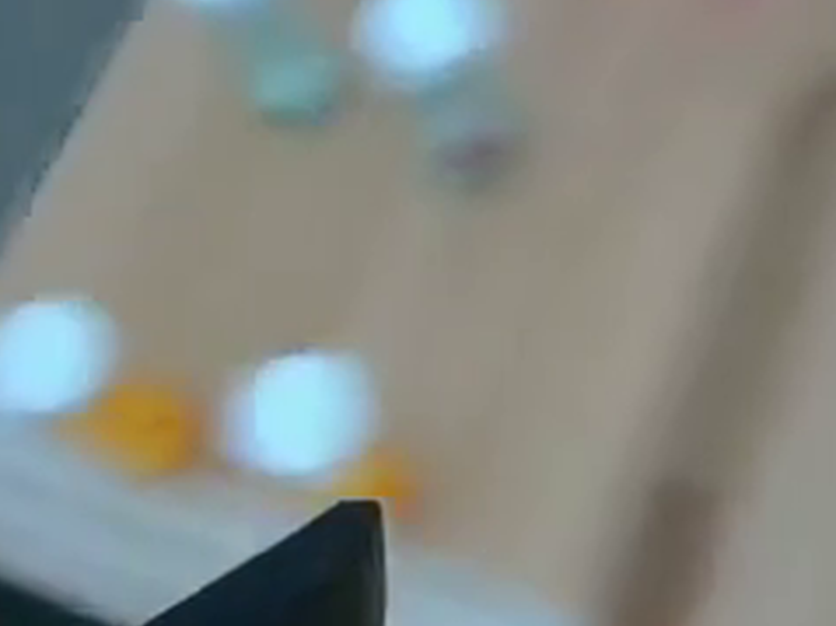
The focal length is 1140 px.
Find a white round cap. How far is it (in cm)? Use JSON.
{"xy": [50, 347], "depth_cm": 23.9}
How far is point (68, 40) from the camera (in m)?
1.477
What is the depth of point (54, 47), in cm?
147.5
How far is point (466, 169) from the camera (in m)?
0.313
